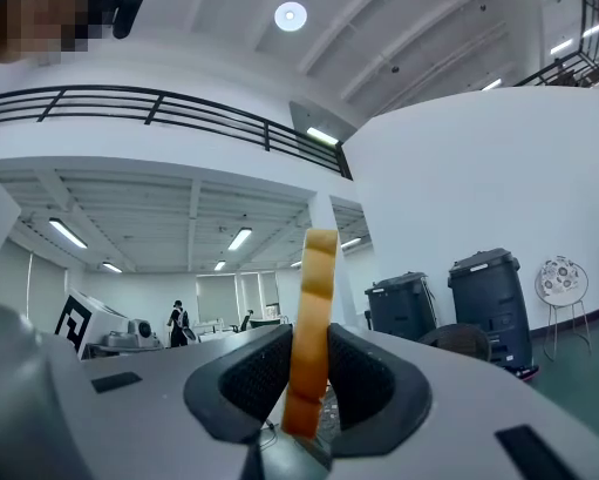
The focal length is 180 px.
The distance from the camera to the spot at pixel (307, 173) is 2.306 meters.
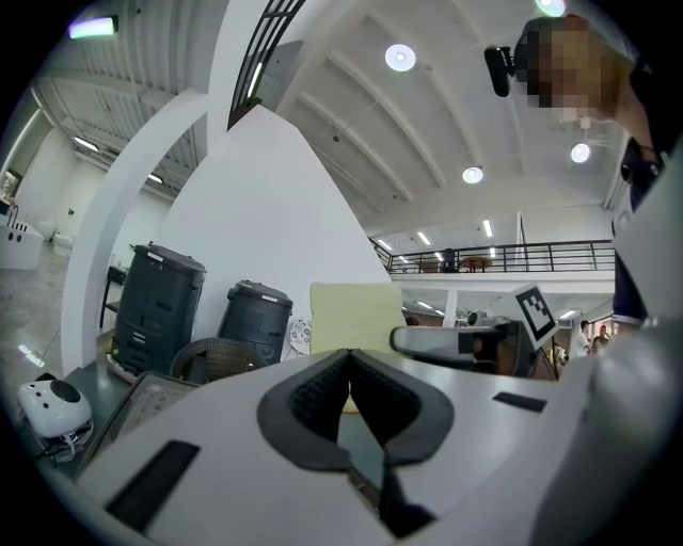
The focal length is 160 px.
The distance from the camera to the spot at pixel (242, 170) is 1.731 meters.
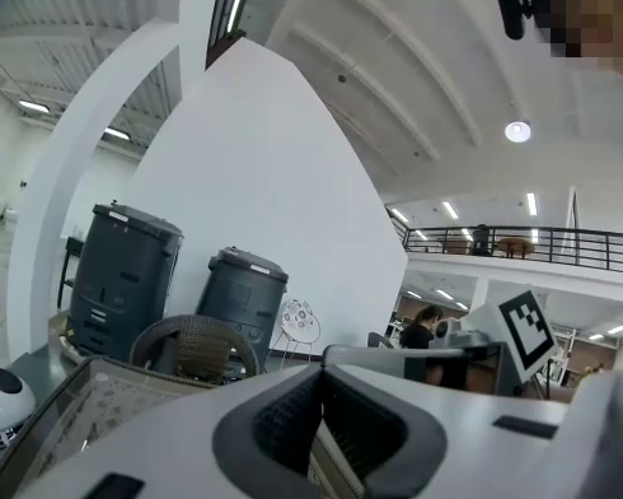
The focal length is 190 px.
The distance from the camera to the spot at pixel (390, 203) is 6.877 meters.
